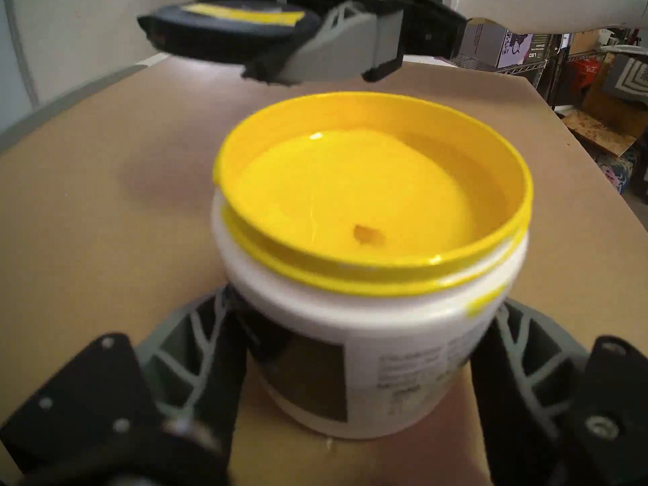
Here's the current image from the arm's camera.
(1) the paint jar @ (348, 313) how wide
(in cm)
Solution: approximately 7 centimeters
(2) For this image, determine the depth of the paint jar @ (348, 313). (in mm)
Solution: approximately 59 millimeters
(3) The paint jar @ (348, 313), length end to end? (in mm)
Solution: approximately 107 millimeters
